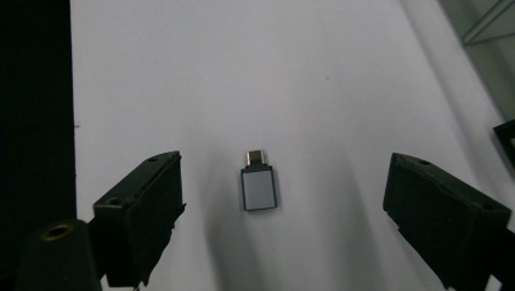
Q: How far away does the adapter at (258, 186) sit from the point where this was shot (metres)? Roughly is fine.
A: Close to 0.11 metres.
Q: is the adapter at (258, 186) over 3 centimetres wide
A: No.
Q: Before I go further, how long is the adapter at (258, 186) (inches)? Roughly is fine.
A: I'd put the adapter at (258, 186) at 1 inch.
